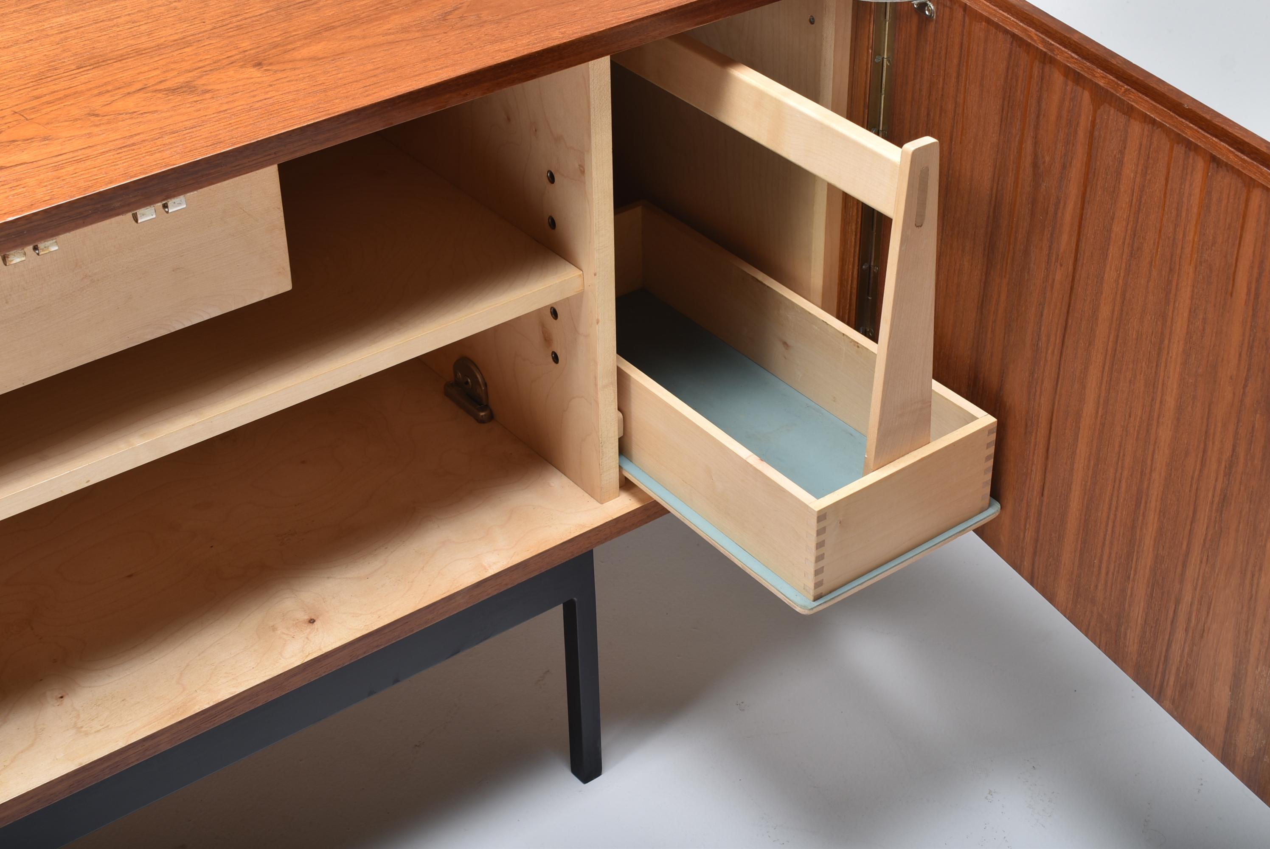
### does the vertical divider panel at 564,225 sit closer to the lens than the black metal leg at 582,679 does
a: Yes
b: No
a: Yes

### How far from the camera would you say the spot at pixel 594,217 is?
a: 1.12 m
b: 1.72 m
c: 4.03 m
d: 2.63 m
b: 1.72 m

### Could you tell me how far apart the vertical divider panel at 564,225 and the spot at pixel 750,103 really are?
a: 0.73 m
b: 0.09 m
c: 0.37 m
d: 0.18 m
d: 0.18 m

